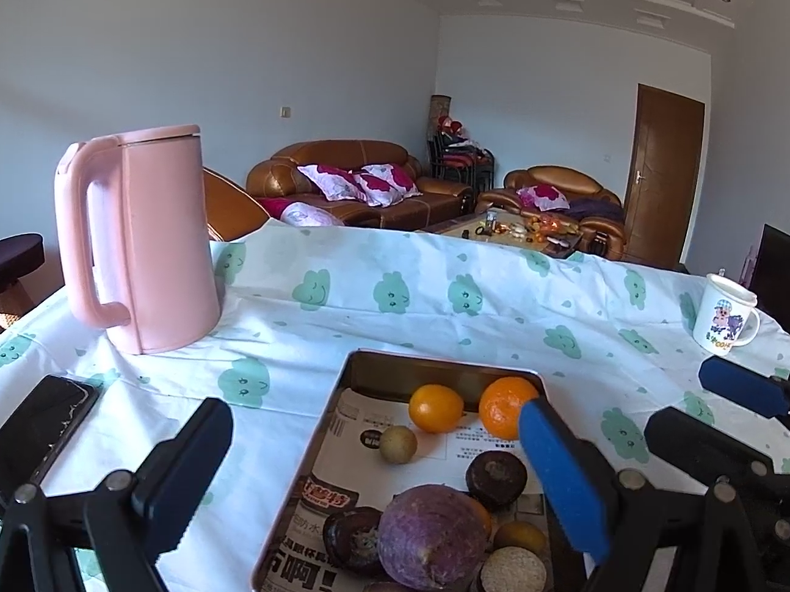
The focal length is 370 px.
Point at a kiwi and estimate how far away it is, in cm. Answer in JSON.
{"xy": [397, 444], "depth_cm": 23.0}
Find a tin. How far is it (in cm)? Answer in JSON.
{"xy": [449, 369], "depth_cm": 27.2}
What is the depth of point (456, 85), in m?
4.21
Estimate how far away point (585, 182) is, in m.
3.42
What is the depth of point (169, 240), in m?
0.31
